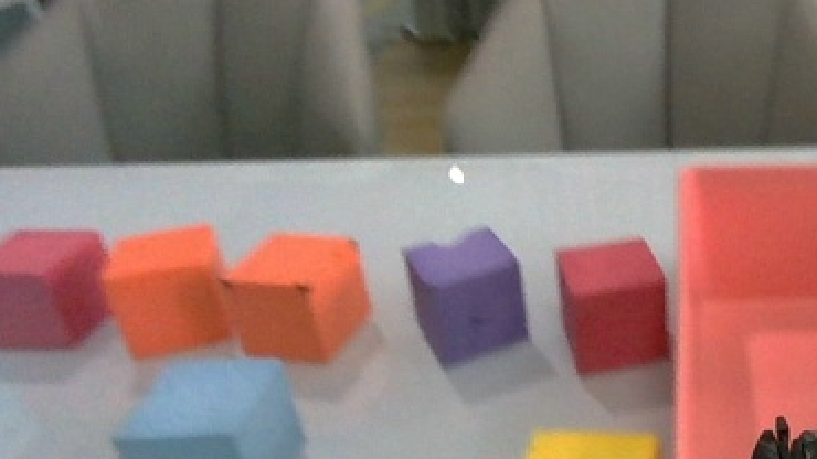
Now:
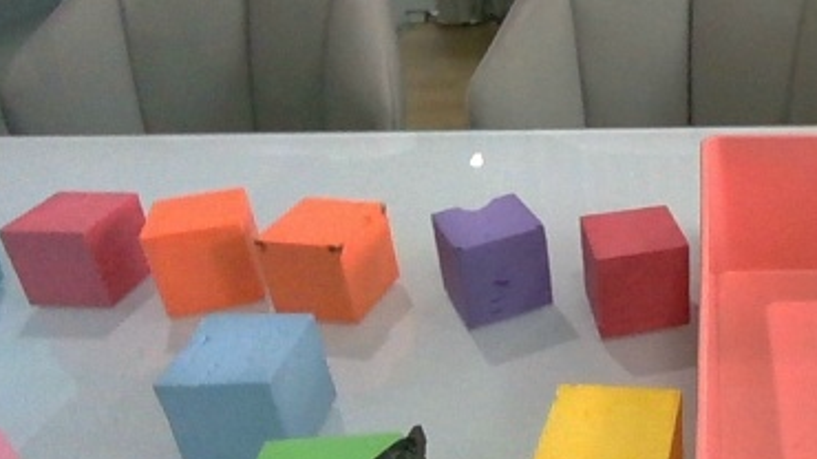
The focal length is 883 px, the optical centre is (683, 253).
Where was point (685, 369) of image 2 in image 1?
[664, 407]
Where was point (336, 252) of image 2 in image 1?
[305, 292]
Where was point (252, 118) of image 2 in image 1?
[224, 144]
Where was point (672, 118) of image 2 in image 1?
[650, 138]
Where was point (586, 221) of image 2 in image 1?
[561, 256]
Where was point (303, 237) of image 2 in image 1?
[271, 276]
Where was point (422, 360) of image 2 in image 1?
[395, 401]
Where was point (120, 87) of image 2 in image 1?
[86, 115]
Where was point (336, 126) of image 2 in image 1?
[310, 153]
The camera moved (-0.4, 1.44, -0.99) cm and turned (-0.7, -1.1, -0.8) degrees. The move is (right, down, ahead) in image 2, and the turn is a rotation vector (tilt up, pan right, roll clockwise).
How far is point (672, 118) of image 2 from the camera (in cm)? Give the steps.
In image 1: (650, 138)
Lens distortion: small
Corrected for the turn = (650, 138) rotated by (0.7, 1.1, 0.8) degrees = (669, 127)
Shift in y = 127 - 118 = 9 px, too small to triangulate
Estimated depth ≈ 107.8 cm
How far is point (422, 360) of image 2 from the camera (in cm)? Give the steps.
In image 1: (395, 401)
Lens distortion: small
Corrected for the turn = (395, 401) rotated by (0.7, 1.1, 0.8) degrees = (412, 385)
Shift in y = 385 - 360 = 25 px
Pixels from centre = 385 - 253 = 132 px
Depth = (focal length × move down - pixels from centre × move ahead) / shift = (883 × 1.44 - 132 × (-0.99)) / 25 = (1271.52 - (-130.68)) / 25 = 1402.2 / 25 = 56.1 cm
